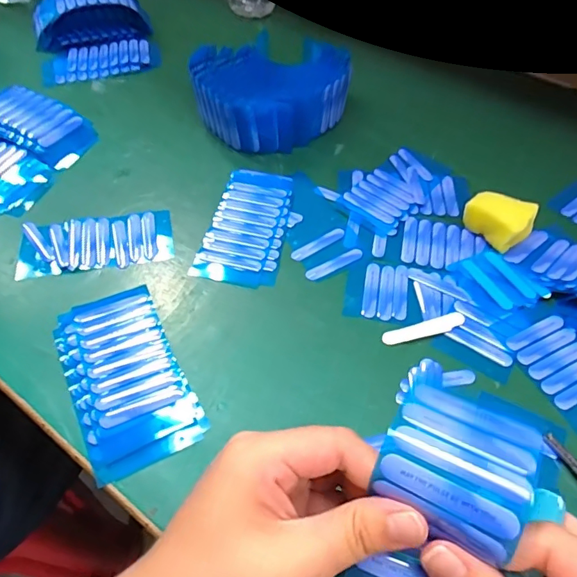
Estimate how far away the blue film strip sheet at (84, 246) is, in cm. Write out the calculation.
Edge pixels: (18, 253), (172, 234)
Real size ≈ 12.5 cm
Size in the image = √((172 − 18)² + (253 − 234)²) = 155 px
Focal length ≈ 470 px
Distance from the camera = focal length × real size / size in the image = 470 × 12.5 / 155 = 37.9 cm
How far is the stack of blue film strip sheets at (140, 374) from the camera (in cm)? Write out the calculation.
Edge pixels: (84, 304), (157, 462)
Real size ≈ 11.6 cm
Size in the image = √((157 − 84)² + (462 − 304)²) = 174 px
Distance from the camera = focal length × real size / size in the image = 470 × 11.6 / 174 = 31.3 cm
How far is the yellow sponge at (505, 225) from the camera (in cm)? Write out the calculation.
Edge pixels: (463, 212), (531, 231)
Real size ≈ 5.9 cm
Size in the image = √((531 − 463)² + (231 − 212)²) = 71 px
Distance from the camera = focal length × real size / size in the image = 470 × 5.9 / 71 = 39.1 cm
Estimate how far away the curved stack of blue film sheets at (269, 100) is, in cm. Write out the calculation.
Edge pixels: (189, 75), (350, 75)
Real size ≈ 15.9 cm
Size in the image = 350 − 189 = 161 px
Distance from the camera = focal length × real size / size in the image = 470 × 15.9 / 161 = 46.4 cm
